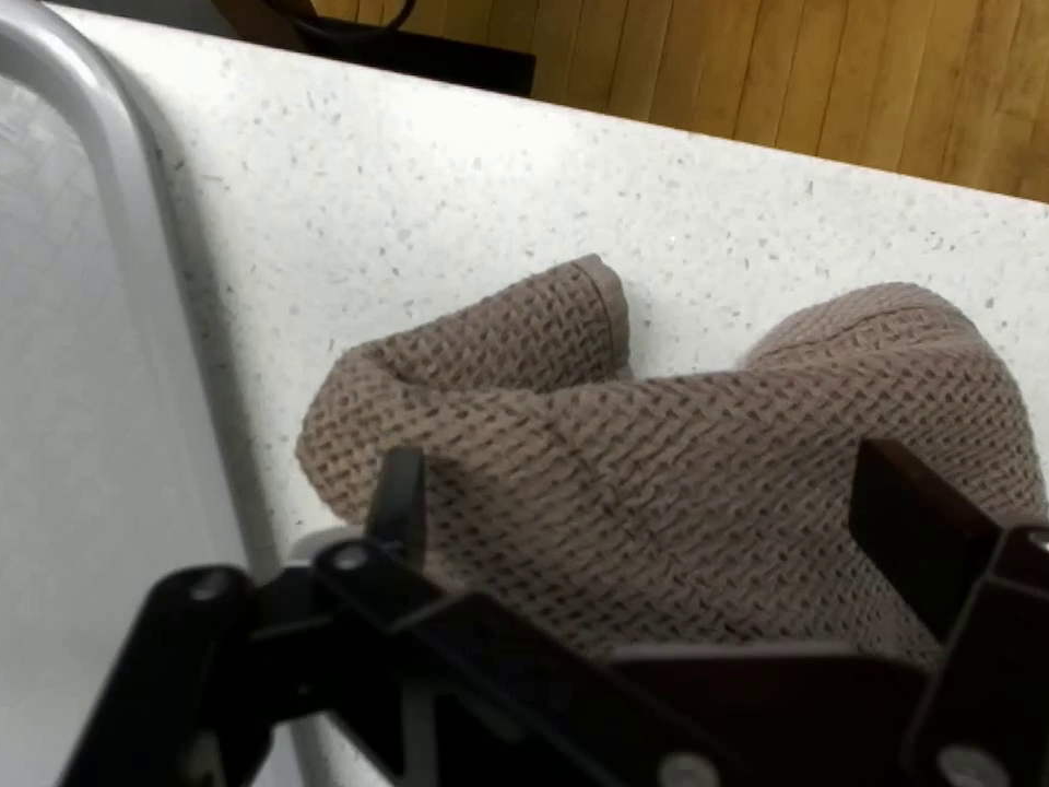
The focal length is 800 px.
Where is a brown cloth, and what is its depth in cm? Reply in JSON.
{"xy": [639, 498], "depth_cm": 16.9}
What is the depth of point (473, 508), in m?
0.168
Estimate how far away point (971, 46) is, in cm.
108.9
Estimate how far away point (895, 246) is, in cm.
23.5
